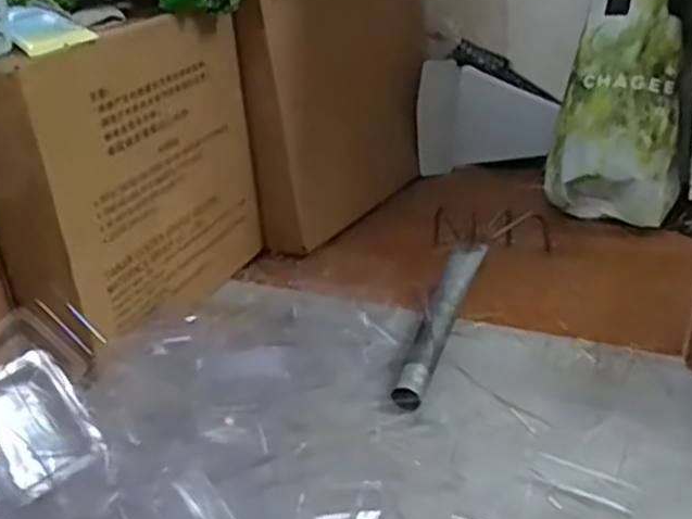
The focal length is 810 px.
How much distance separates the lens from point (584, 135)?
0.858m

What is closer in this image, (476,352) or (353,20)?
(476,352)

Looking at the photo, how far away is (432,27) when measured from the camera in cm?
108.2

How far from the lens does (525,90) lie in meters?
1.035

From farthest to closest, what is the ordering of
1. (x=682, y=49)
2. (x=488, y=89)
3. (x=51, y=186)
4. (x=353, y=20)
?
1. (x=488, y=89)
2. (x=353, y=20)
3. (x=682, y=49)
4. (x=51, y=186)

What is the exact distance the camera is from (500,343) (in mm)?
678

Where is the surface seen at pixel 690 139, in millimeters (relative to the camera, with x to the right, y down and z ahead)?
(358, -125, 846)

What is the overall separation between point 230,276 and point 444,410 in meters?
0.327

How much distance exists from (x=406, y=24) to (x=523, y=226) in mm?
309

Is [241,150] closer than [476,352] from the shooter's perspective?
No

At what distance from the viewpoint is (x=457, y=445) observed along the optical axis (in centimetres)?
56.9

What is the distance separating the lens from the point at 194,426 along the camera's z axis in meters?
0.572

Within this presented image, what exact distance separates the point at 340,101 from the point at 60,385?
0.485 meters

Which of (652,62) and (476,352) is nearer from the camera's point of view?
(476,352)

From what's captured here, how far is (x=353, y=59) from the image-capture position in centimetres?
93.4

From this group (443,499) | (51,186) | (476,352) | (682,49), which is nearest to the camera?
(443,499)

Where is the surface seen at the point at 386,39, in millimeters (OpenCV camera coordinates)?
(48, -266, 974)

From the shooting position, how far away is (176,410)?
1.896 feet

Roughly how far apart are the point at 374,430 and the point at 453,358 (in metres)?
0.101

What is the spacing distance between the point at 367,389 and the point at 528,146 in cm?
54.8

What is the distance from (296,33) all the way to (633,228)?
0.416m

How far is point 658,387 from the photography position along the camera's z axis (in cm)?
61.1

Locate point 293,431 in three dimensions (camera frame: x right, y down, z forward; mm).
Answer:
(-38, 123, 587)
